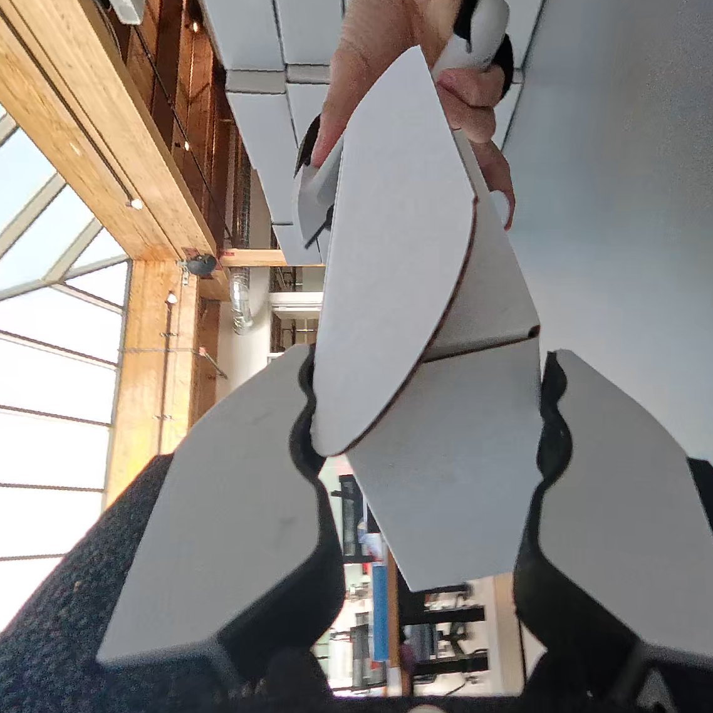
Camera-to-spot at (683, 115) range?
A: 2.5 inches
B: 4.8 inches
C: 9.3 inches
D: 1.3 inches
C
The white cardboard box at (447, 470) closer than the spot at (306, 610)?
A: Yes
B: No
B
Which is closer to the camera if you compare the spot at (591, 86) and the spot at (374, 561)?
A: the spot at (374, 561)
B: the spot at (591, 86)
B
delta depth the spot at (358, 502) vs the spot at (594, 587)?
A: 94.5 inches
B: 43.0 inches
A
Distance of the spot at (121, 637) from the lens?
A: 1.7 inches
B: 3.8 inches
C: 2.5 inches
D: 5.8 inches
C
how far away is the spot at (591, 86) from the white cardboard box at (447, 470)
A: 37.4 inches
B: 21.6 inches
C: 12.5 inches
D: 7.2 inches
C
